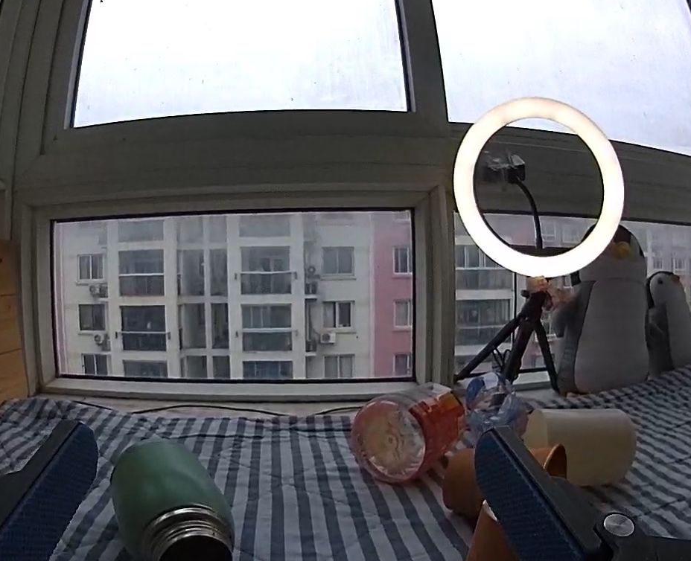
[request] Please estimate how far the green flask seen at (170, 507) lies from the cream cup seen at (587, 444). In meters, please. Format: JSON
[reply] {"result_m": 0.329}
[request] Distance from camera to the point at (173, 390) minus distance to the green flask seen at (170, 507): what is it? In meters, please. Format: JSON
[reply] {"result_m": 0.459}
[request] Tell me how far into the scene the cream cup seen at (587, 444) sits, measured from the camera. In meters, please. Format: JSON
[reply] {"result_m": 0.338}
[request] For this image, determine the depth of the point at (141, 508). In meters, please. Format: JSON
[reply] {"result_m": 0.229}
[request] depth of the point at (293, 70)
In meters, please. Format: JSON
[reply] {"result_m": 0.698}
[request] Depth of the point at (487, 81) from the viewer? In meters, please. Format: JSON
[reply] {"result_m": 0.754}
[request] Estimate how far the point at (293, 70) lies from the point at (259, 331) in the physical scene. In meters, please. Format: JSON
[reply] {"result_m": 0.437}
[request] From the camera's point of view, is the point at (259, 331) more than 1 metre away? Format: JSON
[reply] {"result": false}
